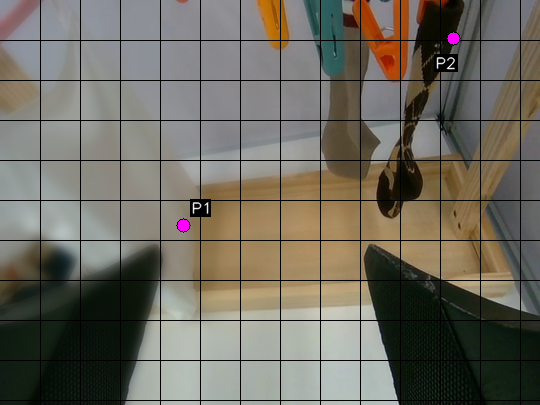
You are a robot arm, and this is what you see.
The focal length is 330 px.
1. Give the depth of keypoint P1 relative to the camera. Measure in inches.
23.3 in.
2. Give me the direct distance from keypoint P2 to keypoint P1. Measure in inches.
19.0 in.
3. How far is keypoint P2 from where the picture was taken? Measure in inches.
9.5 in.
